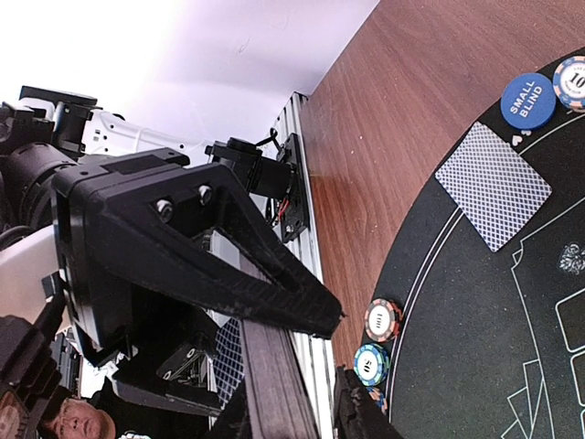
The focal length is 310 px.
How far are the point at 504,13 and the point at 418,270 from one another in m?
0.26

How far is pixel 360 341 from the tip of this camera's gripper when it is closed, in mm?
226

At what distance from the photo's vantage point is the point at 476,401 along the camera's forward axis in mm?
168

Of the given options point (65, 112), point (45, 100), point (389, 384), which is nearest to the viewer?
point (389, 384)

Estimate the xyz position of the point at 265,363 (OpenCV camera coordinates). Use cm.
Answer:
(-0.8, 3.7, 7.3)

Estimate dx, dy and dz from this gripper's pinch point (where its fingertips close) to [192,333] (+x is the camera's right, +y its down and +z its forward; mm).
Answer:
(-56, 5, 54)

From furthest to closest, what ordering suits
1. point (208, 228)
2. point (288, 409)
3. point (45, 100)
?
point (45, 100) > point (208, 228) > point (288, 409)

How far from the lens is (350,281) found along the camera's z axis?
33.5 centimetres

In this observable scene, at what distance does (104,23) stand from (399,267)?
62.2 cm

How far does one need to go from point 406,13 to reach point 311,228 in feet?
1.07

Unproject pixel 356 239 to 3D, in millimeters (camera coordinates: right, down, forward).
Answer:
(66, 25, 342)

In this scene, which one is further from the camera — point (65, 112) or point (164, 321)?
point (65, 112)

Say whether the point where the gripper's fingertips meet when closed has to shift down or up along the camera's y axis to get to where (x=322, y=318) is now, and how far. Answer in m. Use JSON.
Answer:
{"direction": "up", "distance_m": 0.025}

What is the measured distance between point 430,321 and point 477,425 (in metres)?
0.09

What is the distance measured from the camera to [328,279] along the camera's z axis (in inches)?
14.65

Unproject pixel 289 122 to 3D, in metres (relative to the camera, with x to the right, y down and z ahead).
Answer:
(-0.015, -0.189, 0.600)

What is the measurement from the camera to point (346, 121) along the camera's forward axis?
0.41 meters

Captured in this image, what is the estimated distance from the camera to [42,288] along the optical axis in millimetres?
90

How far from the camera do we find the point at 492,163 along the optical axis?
203 millimetres

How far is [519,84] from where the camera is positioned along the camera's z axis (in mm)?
181

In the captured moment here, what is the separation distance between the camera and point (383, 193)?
0.32 metres

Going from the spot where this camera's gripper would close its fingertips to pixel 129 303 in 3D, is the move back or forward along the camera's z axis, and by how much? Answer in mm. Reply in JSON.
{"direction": "forward", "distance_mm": 18}

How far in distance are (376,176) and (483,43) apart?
183mm

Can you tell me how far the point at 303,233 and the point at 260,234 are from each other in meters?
0.34

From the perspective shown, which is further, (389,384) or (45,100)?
(45,100)

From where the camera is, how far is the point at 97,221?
7.4 cm

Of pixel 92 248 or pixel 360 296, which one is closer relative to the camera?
pixel 92 248
